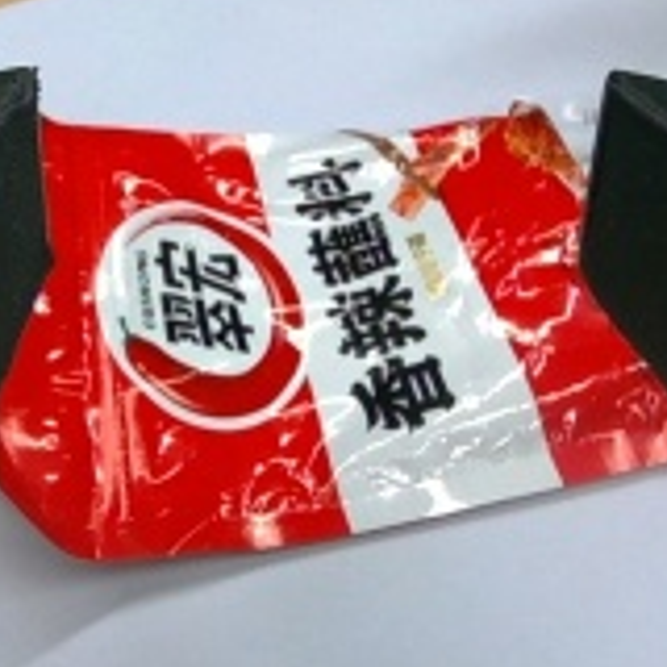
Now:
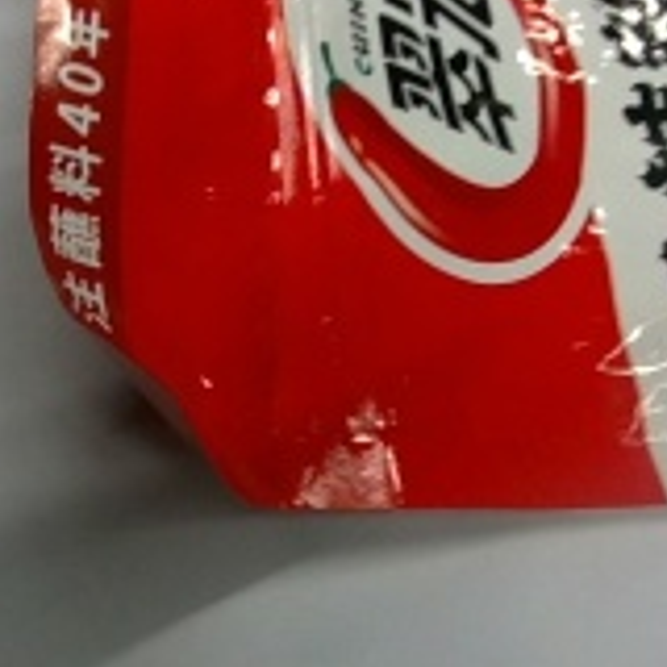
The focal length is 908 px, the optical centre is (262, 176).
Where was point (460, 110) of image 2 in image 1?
[214, 336]
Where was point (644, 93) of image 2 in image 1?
[339, 299]
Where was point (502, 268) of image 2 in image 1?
[243, 420]
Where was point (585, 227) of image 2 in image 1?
[302, 386]
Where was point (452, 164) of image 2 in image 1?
[209, 367]
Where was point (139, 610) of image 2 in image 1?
[38, 644]
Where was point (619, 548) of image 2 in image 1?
[325, 566]
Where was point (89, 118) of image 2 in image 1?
out of view
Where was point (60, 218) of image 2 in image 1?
out of view
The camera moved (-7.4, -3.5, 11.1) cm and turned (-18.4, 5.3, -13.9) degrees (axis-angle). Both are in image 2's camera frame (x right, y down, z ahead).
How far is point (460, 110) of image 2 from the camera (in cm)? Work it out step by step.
In image 1: (214, 336)
Lens distortion: small
Without the rotation = (214, 336) rotated by (18.4, -5.3, 13.9) degrees = (128, 18)
Parallax in x = 128 - 460 = -332 px
Pixels from centre = 128 - 262 = -134 px
Depth = (focal length * move right - pixels from centre * move ahead) / parallax = (908 * (-7.4) - (-134) * 11.1) / (-332) = (-6719.2 - (-1487.4)) / (-332) = -5231.8 / (-332) = 15.8 cm
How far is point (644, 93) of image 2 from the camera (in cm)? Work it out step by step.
In image 1: (339, 299)
Lens distortion: small
Without the rotation = (339, 299) rotated by (18.4, -5.3, 13.9) degrees = (259, 12)
Parallax in x = 259 - 644 = -385 px
Pixels from centre = 259 - 262 = -3 px
Depth = (focal length * move right - pixels from centre * move ahead) / parallax = (908 * (-7.4) - (-3) * 11.1) / (-385) = (-6719.2 - (-33.3)) / (-385) = -6685.9 / (-385) = 17.4 cm
